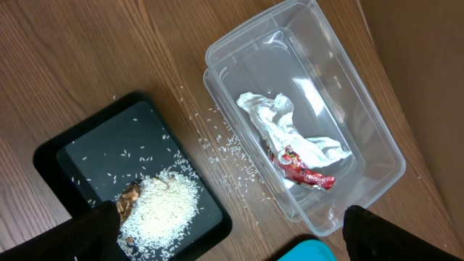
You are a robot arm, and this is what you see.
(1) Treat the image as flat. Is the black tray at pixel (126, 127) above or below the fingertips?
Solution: The black tray at pixel (126, 127) appears above the fingertips in the image.
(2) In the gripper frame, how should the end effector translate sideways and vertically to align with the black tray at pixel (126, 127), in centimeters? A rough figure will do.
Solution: Go 17 centimeters left and 9 centimeters down.
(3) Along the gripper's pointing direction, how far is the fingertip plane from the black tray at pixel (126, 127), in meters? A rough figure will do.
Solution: About 0.27 meters, forward only.
